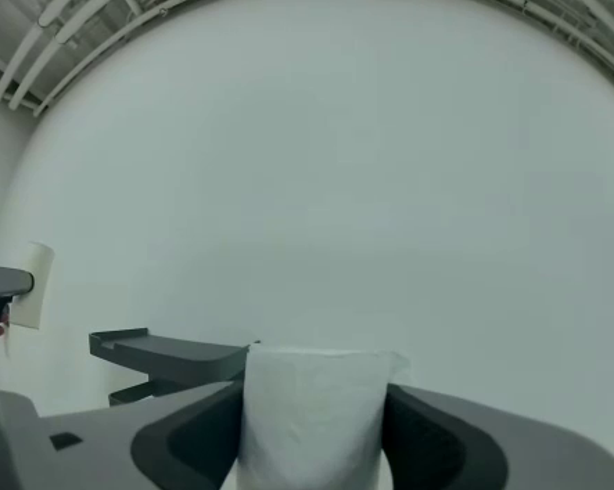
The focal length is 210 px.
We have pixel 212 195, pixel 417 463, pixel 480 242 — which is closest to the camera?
pixel 417 463

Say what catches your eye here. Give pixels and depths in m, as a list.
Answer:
- roll (315,454): 0.065 m

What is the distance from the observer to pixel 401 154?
9.43 inches

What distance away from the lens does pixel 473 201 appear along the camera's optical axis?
0.700 ft

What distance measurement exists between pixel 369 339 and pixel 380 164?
0.201 metres

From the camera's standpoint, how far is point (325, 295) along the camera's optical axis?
21.2 centimetres

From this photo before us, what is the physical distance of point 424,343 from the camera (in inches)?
7.24

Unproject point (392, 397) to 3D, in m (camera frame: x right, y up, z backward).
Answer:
(0.040, -0.070, -0.076)

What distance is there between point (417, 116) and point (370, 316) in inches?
10.67

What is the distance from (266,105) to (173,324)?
32.9 centimetres

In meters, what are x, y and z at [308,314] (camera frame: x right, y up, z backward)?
(0.001, -0.073, -0.210)

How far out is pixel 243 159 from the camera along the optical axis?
10.49 inches

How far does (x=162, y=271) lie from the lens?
0.246m

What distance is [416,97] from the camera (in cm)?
26.2

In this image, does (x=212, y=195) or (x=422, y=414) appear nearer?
(x=422, y=414)

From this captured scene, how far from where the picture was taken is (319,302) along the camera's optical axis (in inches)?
8.32

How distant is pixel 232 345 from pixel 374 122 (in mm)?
329

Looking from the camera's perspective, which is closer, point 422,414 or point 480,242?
point 422,414
